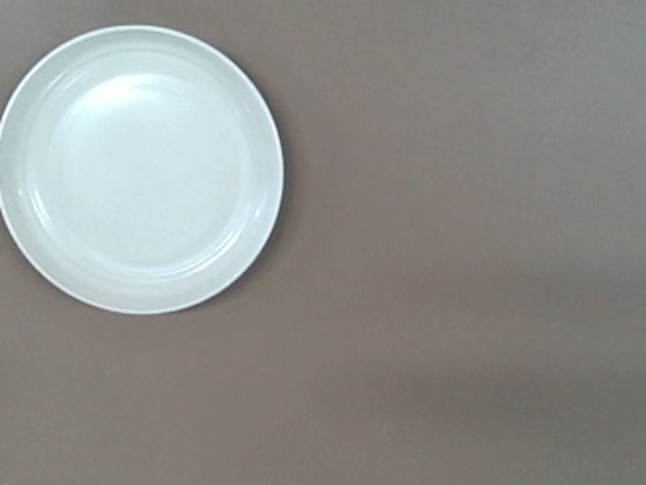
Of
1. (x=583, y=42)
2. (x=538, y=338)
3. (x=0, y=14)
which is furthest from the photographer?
(x=538, y=338)

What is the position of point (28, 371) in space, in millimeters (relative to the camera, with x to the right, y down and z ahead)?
(-224, 98, 562)

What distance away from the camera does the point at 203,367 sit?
0.57m

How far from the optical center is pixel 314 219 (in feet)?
1.83

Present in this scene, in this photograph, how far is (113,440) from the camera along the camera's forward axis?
0.58 m

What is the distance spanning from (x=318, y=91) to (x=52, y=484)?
1.194ft

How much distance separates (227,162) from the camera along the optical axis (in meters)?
0.54

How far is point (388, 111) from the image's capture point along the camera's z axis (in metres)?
0.55

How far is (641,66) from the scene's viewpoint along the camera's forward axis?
1.817ft

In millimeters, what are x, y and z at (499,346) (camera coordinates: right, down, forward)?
(131, 78, 583)

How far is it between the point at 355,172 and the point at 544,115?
13.9 cm

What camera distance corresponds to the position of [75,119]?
526 mm

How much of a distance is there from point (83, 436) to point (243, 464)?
12.6cm

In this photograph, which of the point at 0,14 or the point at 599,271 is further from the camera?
the point at 599,271

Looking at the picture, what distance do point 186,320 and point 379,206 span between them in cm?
16.5

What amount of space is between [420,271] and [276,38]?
196mm

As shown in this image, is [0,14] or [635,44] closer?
[0,14]

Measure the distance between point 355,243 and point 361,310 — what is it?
0.166ft

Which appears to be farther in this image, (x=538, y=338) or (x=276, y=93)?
(x=538, y=338)

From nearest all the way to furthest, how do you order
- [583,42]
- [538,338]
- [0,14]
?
[0,14] → [583,42] → [538,338]

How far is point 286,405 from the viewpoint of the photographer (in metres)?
0.58

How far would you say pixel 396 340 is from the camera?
1.890 feet

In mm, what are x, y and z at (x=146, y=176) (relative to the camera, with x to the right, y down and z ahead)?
(-126, -47, 539)
